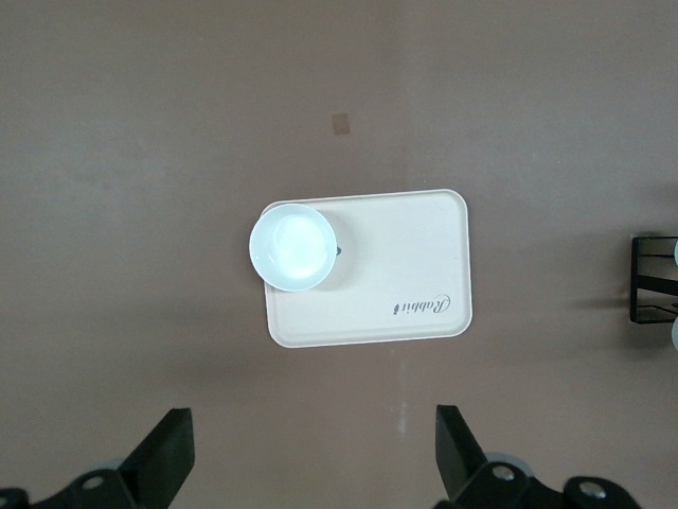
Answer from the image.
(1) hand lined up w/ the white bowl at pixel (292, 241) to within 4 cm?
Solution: No
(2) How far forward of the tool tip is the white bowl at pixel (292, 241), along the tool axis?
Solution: 432 mm
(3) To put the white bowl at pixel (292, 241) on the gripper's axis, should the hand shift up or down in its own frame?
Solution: Up
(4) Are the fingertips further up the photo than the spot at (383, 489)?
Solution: Yes
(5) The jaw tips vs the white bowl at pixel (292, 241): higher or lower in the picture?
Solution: Lower
